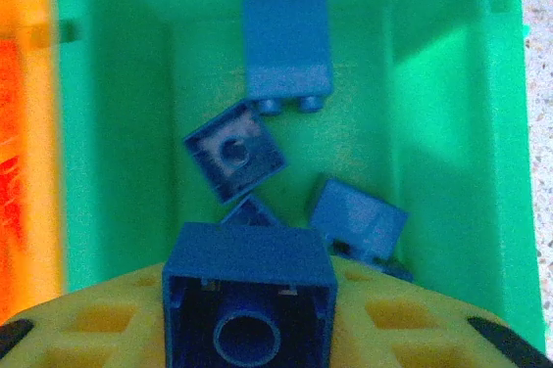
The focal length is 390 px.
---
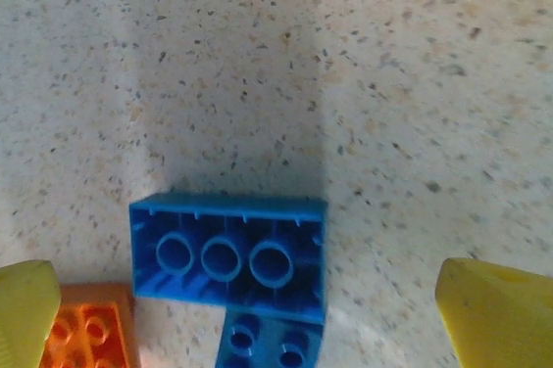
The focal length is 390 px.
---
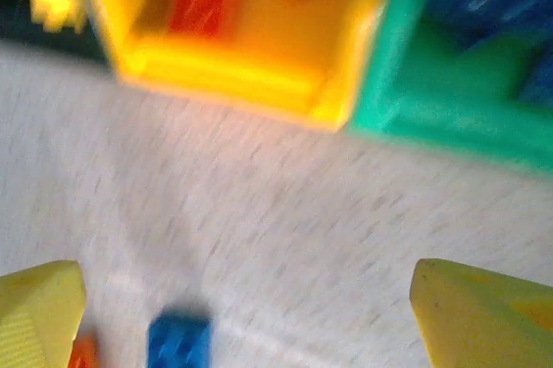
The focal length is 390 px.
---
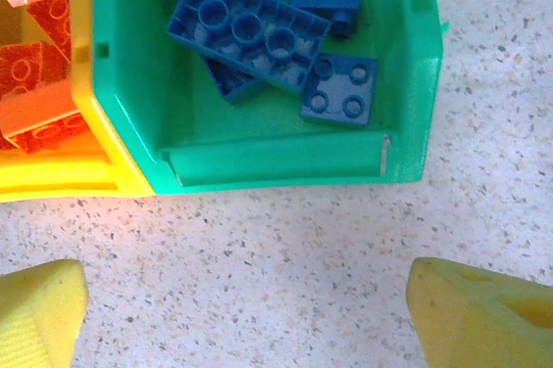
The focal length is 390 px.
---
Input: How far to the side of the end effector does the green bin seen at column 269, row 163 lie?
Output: 1.0 cm to the right.
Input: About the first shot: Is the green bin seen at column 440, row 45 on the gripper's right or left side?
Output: Right.
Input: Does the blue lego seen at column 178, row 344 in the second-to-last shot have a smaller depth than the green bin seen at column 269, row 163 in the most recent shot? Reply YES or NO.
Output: NO.
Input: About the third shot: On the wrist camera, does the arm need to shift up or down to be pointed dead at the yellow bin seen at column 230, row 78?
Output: Up.
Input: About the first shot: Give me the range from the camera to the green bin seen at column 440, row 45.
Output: 11.6 cm.
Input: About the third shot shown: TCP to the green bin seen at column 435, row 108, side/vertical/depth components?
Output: 7.7 cm to the right; 1.4 cm up; 7.6 cm forward.
